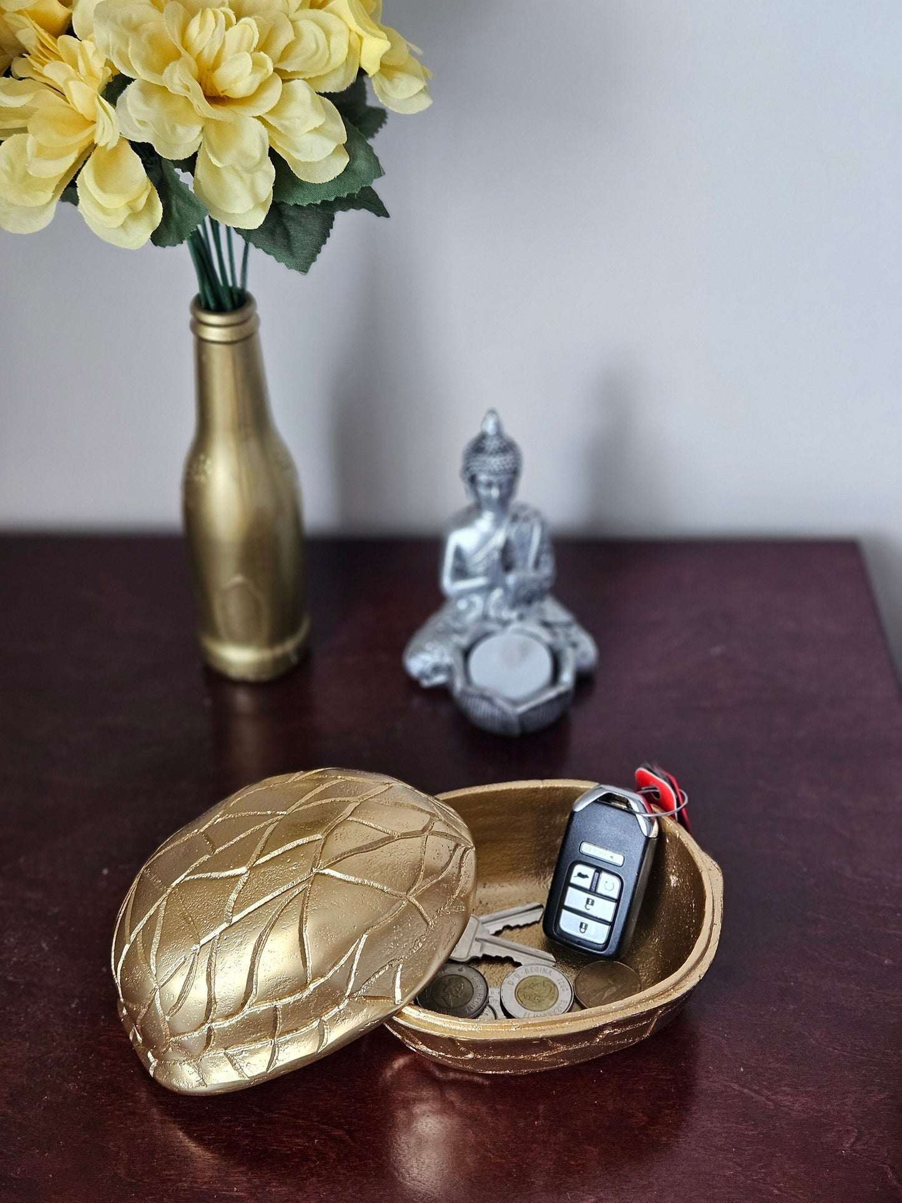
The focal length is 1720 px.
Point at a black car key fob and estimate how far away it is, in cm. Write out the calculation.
Position in the image: (602, 871)
Opposite edges: (583, 952), (621, 790)
Size in pixels = sqrt((621 - 583)^2 + (952 - 790)^2) = 166 px
Real size ≈ 6.8 cm
Depth = focal length * real size / size in pixels = 1720 * 6.8 / 166 = 70.5 cm
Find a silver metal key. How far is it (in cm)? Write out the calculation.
Position in the image: (494, 943)
Opposite edges: (457, 941), (550, 953)
Size in pixels = sqrt((550 - 457)^2 + (953 - 941)^2) = 94 px
Real size ≈ 3.9 cm
Depth = focal length * real size / size in pixels = 1720 * 3.9 / 94 = 71.4 cm
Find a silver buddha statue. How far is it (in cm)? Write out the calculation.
Position in the image: (500, 605)
Opposite edges: (486, 415), (510, 733)
Size in pixels = sqrt((510 - 486)^2 + (733 - 415)^2) = 319 px
Real size ≈ 15.4 cm
Depth = focal length * real size / size in pixels = 1720 * 15.4 / 319 = 83.0 cm
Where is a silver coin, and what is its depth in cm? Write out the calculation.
Position in the image: (535, 991)
Opposite edges: (502, 992), (573, 990)
Size in pixels = sqrt((573 - 502)^2 + (992 - 990)^2) = 71 px
Real size ≈ 2.9 cm
Depth = focal length * real size / size in pixels = 1720 * 2.9 / 71 = 70.3 cm
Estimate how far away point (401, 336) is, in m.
0.881
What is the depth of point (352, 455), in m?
0.927
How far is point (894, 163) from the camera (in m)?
0.821
